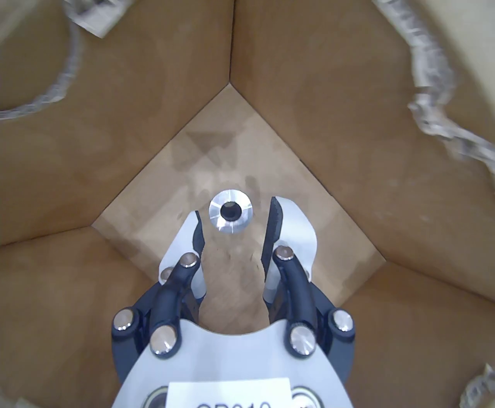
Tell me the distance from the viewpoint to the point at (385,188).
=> Around 13.7 cm.
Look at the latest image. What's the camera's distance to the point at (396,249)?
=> Around 19.1 cm.
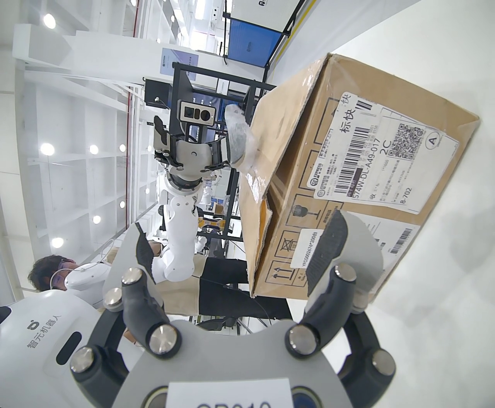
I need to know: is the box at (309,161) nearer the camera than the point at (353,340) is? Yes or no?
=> No.
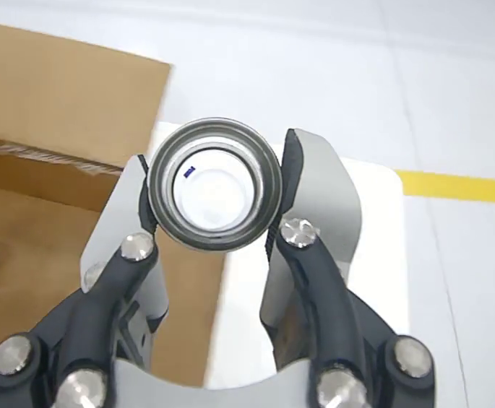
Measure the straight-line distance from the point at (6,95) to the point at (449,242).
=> Around 129.6 cm.
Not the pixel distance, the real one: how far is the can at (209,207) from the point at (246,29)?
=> Around 152.0 cm.
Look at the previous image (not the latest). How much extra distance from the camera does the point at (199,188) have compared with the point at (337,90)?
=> Around 26.3 cm.
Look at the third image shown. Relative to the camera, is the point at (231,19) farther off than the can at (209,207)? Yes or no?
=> Yes.
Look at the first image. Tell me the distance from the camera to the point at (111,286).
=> Around 16.3 cm.
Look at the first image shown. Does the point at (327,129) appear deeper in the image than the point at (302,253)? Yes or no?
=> Yes.
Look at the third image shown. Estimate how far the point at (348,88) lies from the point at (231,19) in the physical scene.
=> Around 59.5 cm.
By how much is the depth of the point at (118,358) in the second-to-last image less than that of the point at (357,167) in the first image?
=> 8.2 cm.
